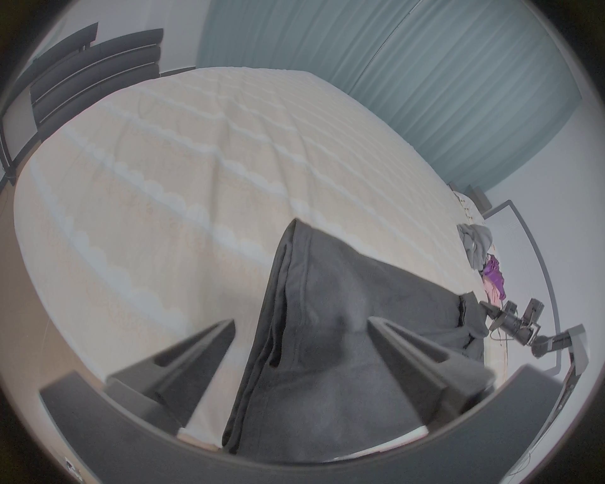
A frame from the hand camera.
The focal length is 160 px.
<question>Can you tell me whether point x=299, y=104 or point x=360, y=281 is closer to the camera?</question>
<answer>Point x=360, y=281</answer>
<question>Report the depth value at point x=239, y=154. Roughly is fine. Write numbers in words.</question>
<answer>Eighteen centimetres</answer>
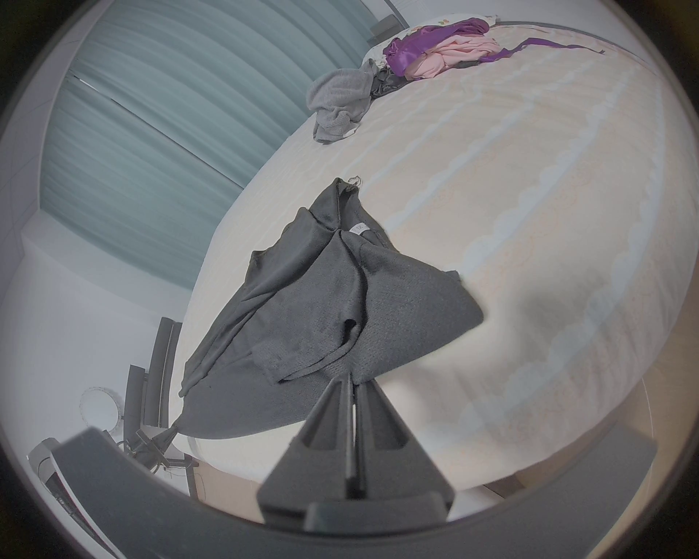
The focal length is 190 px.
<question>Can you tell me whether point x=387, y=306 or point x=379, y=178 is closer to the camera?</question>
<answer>Point x=387, y=306</answer>
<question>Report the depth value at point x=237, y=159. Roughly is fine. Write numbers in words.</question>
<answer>One hundred twenty-two centimetres</answer>
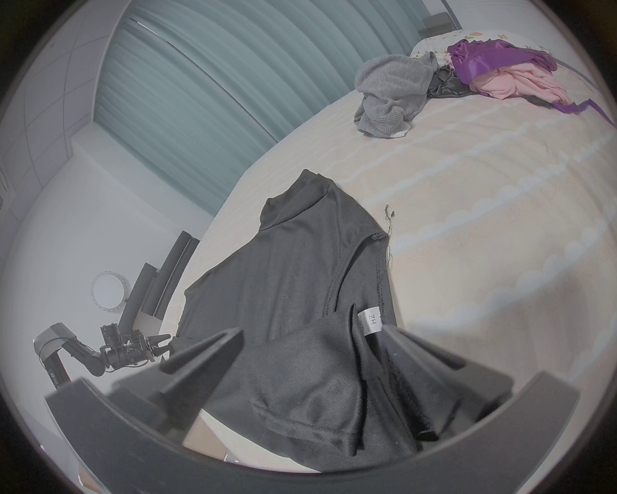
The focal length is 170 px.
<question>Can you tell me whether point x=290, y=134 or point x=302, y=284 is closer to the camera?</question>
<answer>Point x=302, y=284</answer>
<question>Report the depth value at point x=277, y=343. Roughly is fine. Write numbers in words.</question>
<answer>Sixteen centimetres</answer>
